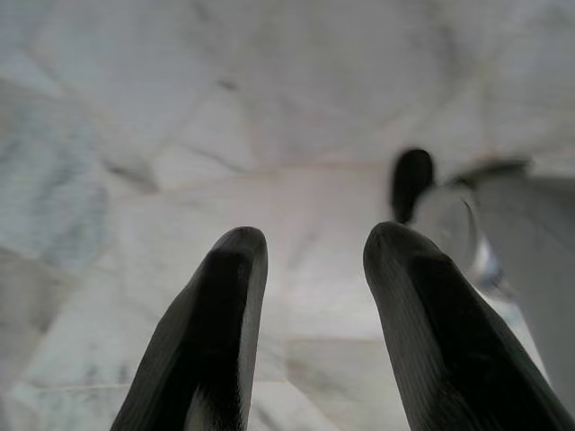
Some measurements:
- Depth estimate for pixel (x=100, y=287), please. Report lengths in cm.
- Relative to the camera, pixel (x=100, y=287) sits at a depth of 79.5 centimetres.
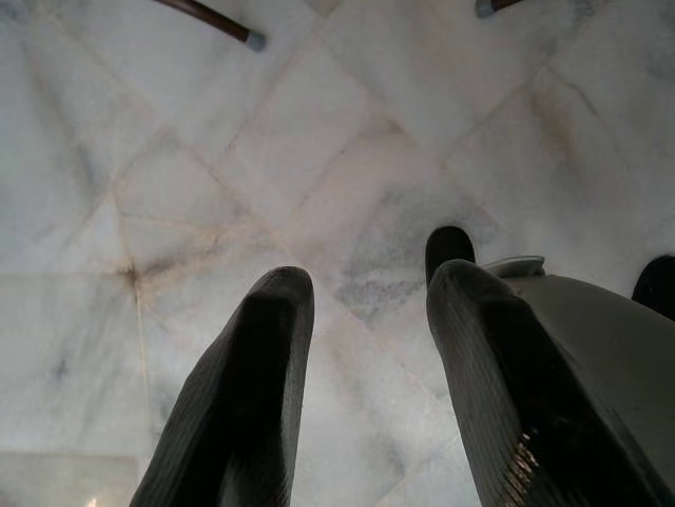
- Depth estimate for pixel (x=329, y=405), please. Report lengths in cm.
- Relative to the camera, pixel (x=329, y=405) sits at a depth of 67.2 centimetres.
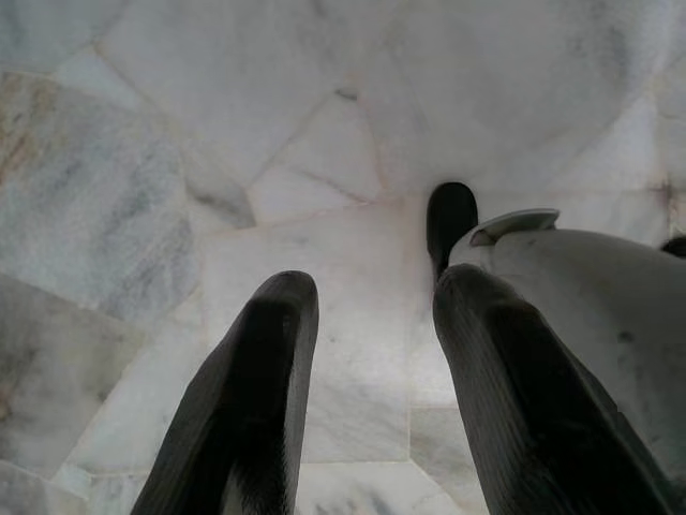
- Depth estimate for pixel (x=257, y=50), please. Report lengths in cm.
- Relative to the camera, pixel (x=257, y=50) sits at a depth of 61.1 centimetres.
